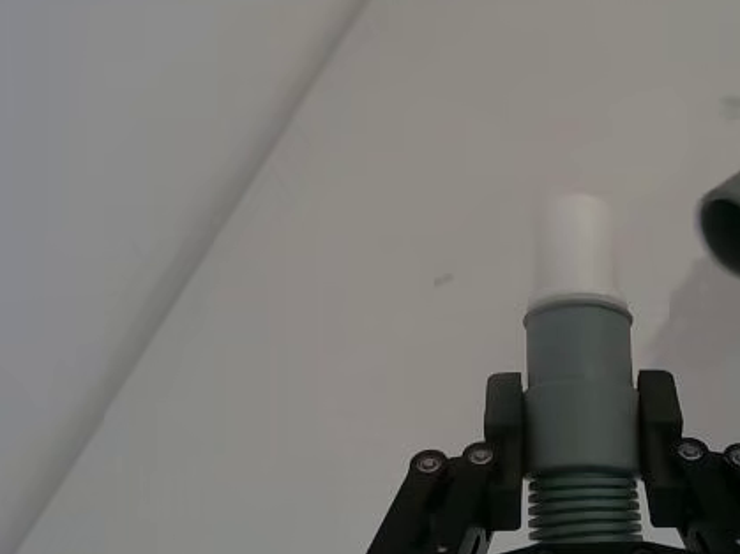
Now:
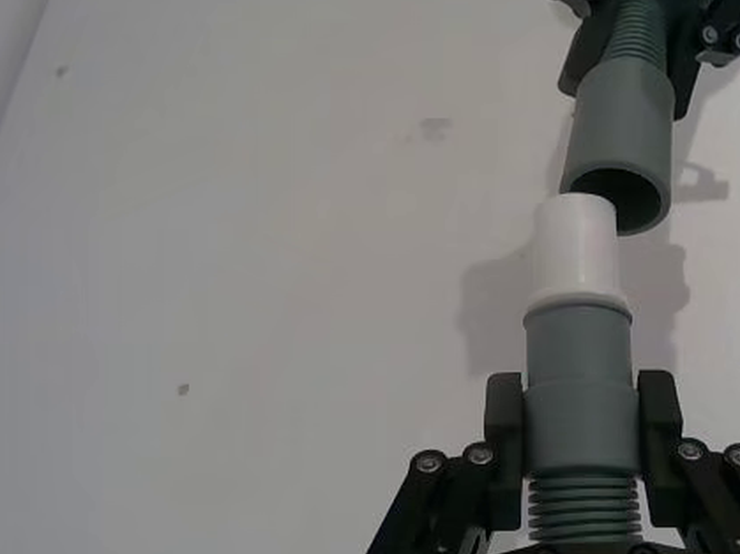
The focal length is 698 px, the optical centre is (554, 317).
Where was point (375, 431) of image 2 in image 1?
hidden
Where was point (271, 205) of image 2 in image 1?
[569, 145]
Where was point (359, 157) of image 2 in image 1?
[661, 120]
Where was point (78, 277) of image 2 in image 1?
[395, 168]
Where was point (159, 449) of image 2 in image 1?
[423, 332]
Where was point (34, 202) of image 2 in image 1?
[378, 95]
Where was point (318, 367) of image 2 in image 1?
hidden
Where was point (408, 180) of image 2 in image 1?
[703, 153]
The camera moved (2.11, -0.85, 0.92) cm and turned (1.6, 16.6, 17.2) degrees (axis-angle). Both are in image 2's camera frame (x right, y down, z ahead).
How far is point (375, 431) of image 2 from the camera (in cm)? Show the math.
Match in image 1: hidden, so can't triangulate
Depth by eye ~ 30.5 cm
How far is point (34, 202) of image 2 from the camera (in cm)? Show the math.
Match in image 1: (378, 95)
Lens distortion: too large to triangulate
Depth by eye ~ 39.3 cm
